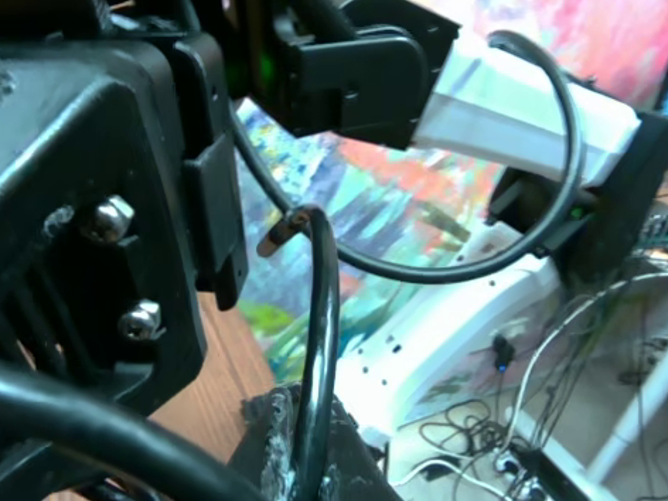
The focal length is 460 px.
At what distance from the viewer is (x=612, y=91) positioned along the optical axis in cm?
119.5

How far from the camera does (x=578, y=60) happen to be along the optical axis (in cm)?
108.2

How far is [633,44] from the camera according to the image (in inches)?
44.89

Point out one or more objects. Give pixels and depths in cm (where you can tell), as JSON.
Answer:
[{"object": "floor", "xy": [413, 450], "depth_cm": 152.0}, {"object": "small metal-tipped plug", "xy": [275, 237]}]

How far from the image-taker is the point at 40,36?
8.8cm

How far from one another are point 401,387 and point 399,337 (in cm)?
3.7

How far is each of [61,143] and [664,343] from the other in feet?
9.444

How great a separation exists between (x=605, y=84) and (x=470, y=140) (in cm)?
114.9

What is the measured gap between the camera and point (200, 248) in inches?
4.13

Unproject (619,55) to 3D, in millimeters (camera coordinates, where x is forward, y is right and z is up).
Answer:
(1138, 689, 471)

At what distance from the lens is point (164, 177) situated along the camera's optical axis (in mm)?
81

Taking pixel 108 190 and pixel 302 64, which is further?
pixel 302 64

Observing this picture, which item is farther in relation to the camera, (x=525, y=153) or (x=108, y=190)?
(x=525, y=153)

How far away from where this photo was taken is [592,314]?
1160 mm

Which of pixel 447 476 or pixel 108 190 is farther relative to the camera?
pixel 447 476

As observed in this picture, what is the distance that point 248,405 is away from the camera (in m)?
0.534

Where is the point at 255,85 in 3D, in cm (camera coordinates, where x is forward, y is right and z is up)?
(17.7, -3.1, 6.4)

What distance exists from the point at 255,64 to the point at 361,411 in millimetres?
264
